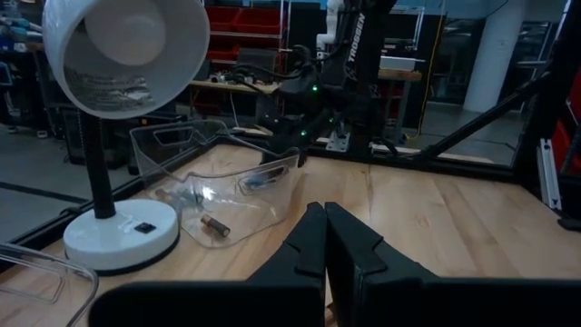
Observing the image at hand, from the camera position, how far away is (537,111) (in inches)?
23.92

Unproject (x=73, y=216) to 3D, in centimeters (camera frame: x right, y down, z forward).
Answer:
(-30.2, 7.0, 40.0)

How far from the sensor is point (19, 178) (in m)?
2.365

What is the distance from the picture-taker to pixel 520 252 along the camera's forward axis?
0.416 meters

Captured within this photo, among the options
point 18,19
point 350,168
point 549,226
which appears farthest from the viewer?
point 18,19

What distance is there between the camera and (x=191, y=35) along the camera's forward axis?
27.7 cm

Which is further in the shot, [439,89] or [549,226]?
[439,89]

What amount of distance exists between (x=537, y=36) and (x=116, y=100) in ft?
16.942

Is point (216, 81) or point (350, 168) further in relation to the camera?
point (216, 81)

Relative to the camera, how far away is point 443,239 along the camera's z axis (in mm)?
435

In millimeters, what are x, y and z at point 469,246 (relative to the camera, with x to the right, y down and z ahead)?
(255, 116, 419)

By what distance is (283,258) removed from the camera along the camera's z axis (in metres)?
0.066

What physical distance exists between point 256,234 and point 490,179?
574mm

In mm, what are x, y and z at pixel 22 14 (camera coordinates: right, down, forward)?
(-3029, -1693, 3277)

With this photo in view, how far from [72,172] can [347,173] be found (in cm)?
277.5

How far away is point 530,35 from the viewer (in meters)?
3.836

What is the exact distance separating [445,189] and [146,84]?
57.4cm

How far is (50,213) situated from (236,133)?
1.847m

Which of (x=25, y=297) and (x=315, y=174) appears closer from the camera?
(x=25, y=297)

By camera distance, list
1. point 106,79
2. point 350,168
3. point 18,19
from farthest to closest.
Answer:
point 18,19
point 350,168
point 106,79

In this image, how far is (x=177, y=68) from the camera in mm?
290

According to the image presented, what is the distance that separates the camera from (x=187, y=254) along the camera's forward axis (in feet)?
1.193

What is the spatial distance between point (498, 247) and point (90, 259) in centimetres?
52.9
